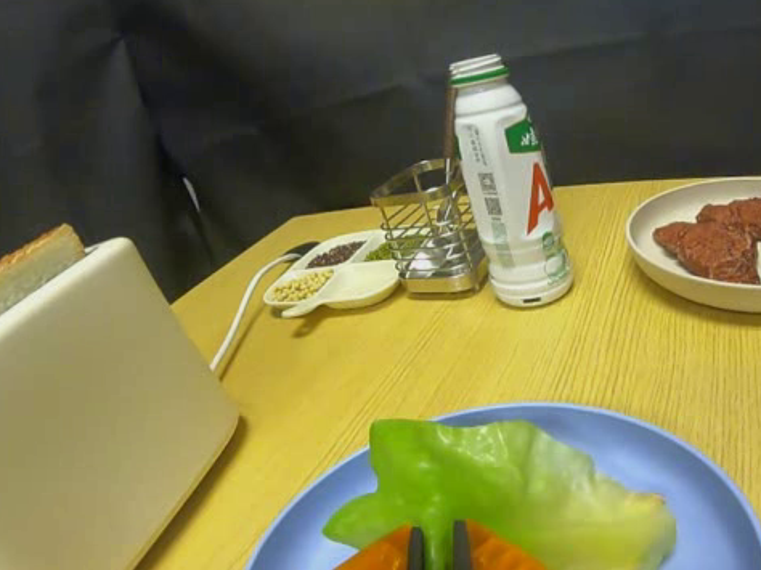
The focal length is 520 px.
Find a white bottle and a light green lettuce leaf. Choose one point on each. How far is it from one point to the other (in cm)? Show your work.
White bottle: at (511, 188), depth ≈ 34.0 cm
Light green lettuce leaf: at (516, 493), depth ≈ 15.5 cm
Difference in the image plane ≈ 16.4 cm
Depth difference = 34.0 − 15.5 = 18.5 cm
Total distance = √(difference in the image plane² + depth difference²) = √(16.4² + 18.5²) = 24.7 cm
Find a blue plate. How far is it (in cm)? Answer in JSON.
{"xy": [716, 541], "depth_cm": 15.9}
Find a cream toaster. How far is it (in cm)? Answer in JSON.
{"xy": [66, 445], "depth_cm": 20.5}
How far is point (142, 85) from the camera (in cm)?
79.1
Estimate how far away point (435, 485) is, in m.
0.15
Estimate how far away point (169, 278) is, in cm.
89.9
